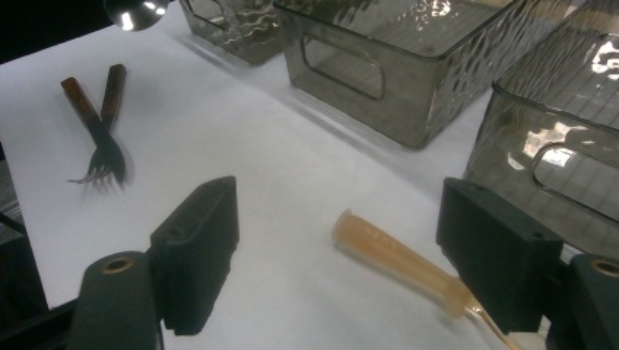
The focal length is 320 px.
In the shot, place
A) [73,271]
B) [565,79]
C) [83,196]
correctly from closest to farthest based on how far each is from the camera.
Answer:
[73,271] → [83,196] → [565,79]

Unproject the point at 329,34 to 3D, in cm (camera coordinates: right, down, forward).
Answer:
(1.4, -10.0, 22.5)

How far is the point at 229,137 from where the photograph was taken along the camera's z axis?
10.72 inches

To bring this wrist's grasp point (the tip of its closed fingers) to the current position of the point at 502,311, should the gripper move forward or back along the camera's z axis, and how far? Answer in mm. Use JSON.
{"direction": "back", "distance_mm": 38}

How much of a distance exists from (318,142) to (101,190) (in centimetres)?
17.6

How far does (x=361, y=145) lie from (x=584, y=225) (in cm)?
14.2

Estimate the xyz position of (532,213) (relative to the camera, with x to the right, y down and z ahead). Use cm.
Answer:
(12.9, 2.2, 18.2)

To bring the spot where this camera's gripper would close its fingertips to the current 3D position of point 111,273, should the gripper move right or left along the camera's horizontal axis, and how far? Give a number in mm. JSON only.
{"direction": "left", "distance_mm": 47}

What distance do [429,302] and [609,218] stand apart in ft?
0.308

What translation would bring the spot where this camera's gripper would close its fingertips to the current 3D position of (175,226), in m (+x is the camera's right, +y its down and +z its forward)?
(-0.038, 0.005, -0.043)

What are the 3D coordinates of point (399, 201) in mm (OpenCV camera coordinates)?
(60, 18, 211)

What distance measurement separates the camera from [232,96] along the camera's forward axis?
0.312 m

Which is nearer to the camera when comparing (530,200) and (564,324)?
(564,324)

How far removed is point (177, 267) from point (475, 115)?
0.259 metres

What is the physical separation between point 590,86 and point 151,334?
0.352 meters

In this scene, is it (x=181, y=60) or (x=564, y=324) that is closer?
(x=564, y=324)

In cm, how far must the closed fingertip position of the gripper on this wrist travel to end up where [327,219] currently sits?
9.9

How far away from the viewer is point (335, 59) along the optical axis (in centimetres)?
25.4

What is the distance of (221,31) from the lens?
349mm

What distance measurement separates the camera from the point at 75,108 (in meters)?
0.323

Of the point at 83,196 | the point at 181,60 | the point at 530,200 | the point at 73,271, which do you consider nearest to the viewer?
the point at 530,200

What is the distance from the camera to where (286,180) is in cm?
23.4

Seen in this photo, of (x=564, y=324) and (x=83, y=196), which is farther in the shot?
(x=83, y=196)

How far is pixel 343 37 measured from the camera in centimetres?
21.6

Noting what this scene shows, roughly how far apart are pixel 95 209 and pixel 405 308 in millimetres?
227

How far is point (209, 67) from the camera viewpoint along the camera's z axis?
13.95 inches

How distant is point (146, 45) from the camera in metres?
0.407
